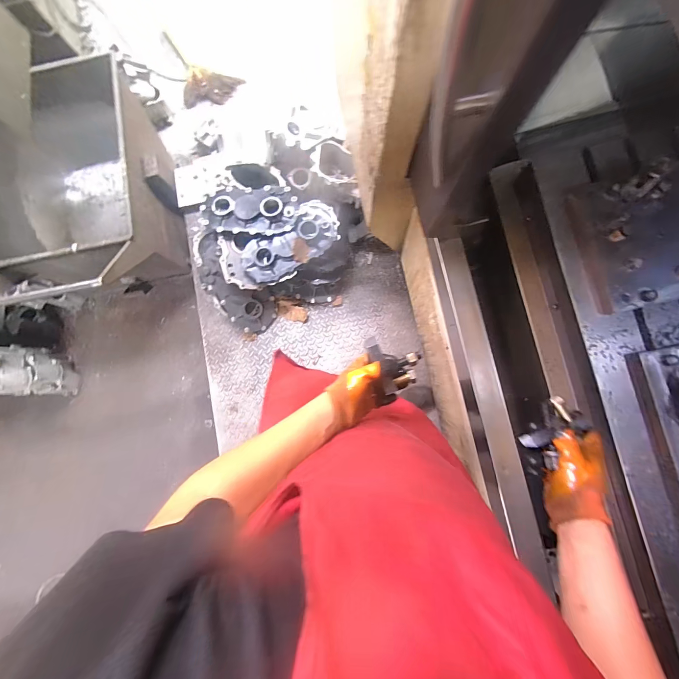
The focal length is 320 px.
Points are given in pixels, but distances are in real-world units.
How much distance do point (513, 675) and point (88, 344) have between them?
2.42 metres

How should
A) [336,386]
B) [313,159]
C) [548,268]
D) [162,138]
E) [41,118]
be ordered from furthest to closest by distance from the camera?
[162,138]
[41,118]
[313,159]
[548,268]
[336,386]

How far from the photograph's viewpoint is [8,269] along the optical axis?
138.2cm

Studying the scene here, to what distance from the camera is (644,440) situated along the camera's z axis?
0.70 m

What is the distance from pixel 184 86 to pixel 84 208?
1001mm

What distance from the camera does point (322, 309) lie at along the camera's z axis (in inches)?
58.74

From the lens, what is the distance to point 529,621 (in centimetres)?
24.5

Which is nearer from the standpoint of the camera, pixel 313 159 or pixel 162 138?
pixel 313 159

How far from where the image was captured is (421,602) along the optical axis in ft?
0.68

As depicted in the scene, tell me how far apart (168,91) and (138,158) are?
888 mm

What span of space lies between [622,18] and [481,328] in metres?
1.44

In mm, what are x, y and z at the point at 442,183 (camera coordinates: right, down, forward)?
(194, -294, 602)

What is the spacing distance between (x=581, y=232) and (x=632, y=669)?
778mm

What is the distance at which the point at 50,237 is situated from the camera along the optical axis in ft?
5.49

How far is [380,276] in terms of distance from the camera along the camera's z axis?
1487mm

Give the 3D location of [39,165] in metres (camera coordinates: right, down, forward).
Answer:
(-1.438, -0.834, 1.529)

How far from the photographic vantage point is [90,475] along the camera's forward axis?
1.88 m

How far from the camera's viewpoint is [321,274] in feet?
4.75

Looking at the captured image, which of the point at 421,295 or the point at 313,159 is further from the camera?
the point at 313,159

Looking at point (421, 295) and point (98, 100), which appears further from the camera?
point (98, 100)

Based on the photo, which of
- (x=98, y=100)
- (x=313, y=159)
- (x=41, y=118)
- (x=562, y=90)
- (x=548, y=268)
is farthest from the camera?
(x=98, y=100)

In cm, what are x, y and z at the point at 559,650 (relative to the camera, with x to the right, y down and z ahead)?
(16.2, 22.9, 23.4)

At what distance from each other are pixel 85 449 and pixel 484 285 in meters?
2.29
